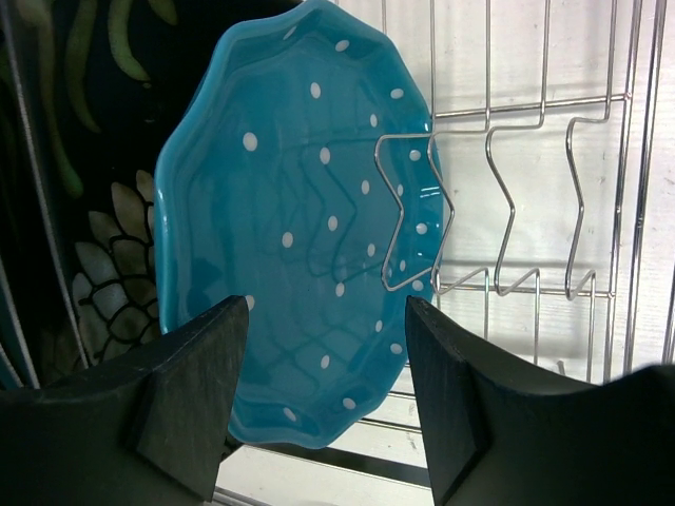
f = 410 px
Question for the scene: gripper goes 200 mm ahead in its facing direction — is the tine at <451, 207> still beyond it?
no

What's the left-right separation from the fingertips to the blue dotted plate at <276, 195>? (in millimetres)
19 left

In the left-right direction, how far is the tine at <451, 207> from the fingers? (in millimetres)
80 right

